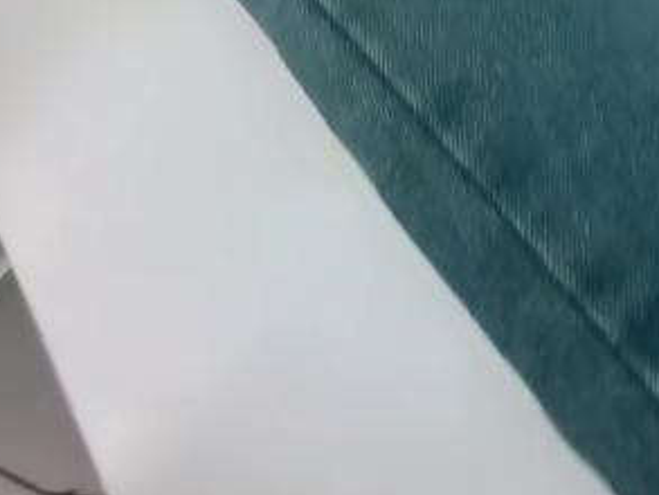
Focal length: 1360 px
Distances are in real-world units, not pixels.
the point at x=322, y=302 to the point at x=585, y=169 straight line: 6.8 cm
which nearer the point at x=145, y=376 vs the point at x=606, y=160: the point at x=606, y=160
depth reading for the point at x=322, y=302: 29.0 cm
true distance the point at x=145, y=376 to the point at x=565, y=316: 11.2 cm
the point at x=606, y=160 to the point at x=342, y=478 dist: 8.3 cm
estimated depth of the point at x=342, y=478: 27.5 cm
